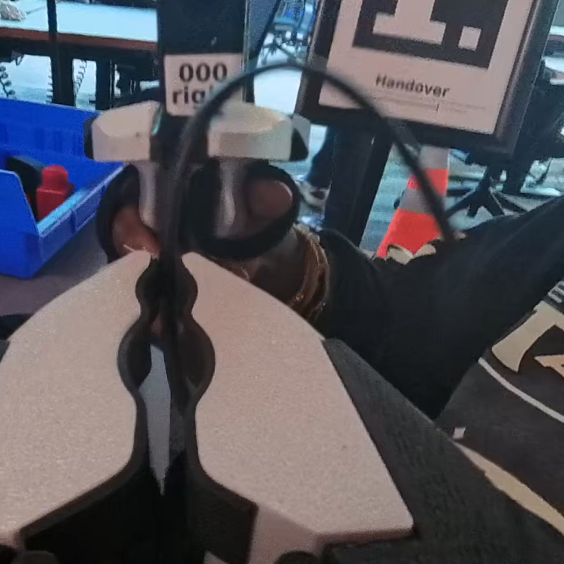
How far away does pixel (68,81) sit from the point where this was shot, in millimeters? 1620mm
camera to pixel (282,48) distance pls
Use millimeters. 4232mm
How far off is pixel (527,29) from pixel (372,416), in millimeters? 663mm
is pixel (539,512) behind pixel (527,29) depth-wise No
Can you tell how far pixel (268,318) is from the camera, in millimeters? 102mm
